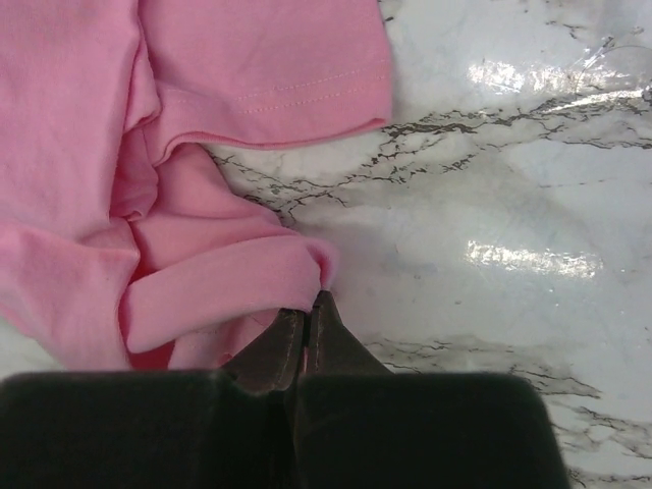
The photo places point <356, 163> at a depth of 16.1 centimetres.
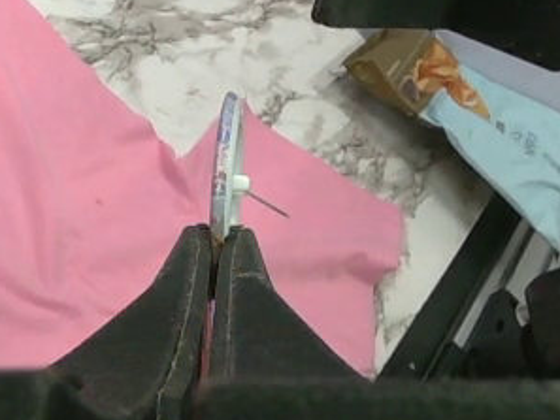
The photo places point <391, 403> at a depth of 3.4 centimetres.
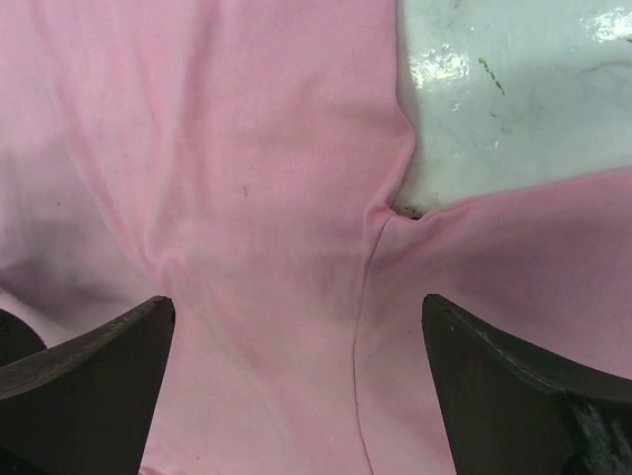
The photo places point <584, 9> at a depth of 11.8 centimetres.
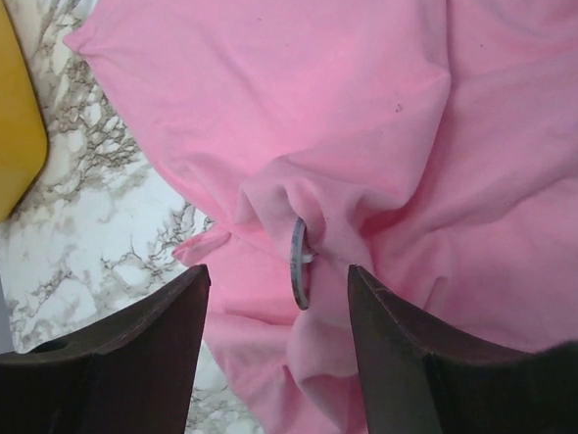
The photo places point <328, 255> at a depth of 16.0 centimetres.
